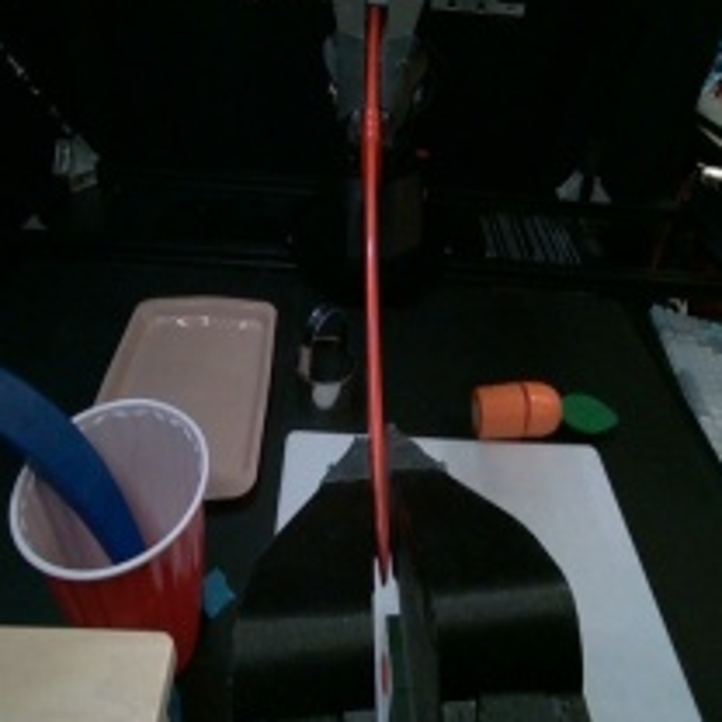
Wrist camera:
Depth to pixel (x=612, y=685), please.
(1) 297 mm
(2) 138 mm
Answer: (1) 297 mm
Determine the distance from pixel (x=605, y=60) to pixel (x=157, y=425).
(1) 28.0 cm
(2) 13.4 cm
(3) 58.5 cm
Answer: (3) 58.5 cm
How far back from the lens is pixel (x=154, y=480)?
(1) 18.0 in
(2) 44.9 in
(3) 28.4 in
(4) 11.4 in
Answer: (4) 11.4 in
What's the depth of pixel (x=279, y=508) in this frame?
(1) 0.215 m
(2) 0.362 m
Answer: (2) 0.362 m
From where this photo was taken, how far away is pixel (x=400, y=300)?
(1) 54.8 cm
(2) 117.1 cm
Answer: (1) 54.8 cm
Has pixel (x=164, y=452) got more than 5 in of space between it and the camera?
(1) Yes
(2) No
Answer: (1) Yes
